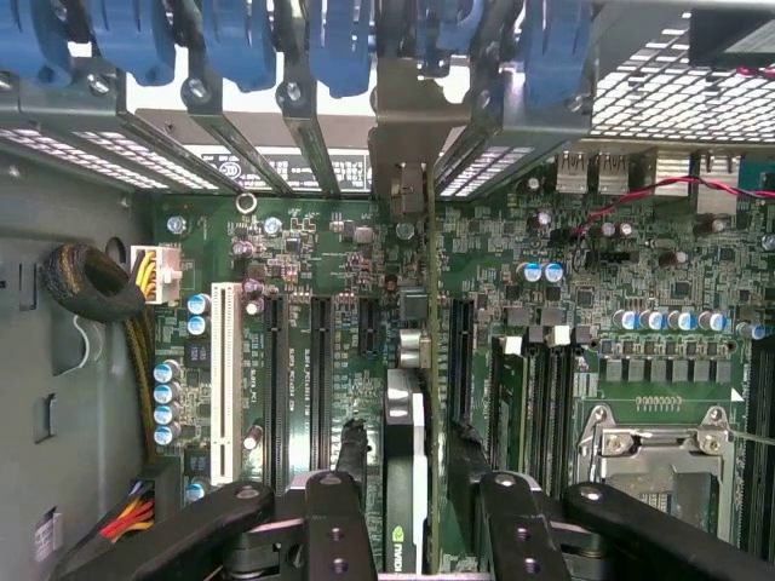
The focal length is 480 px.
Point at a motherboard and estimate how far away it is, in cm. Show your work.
Pixel: (593, 350)
Edge pixels: (158, 395), (766, 338)
Apparent span = sqrt((766 - 158)^2 + (395 - 338)^2) = 611 px
True span: about 27.6 cm
Depth = focal length * true span / apparent span = 480 * 27.6 / 611 = 21.7 cm
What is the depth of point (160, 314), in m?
0.21
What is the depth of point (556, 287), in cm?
21.6
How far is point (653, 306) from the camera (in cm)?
21.9
